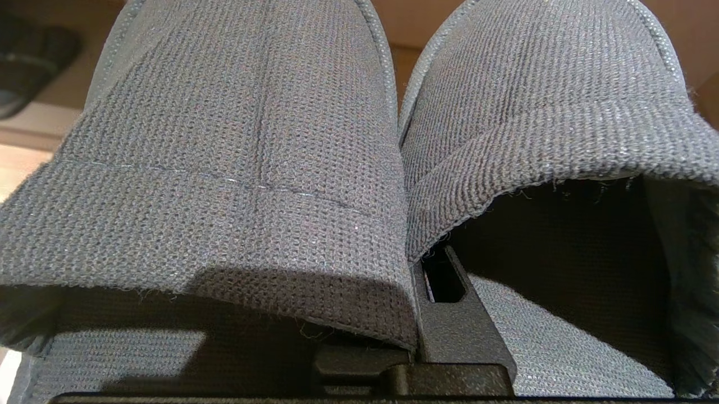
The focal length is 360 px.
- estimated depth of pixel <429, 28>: 0.91 m
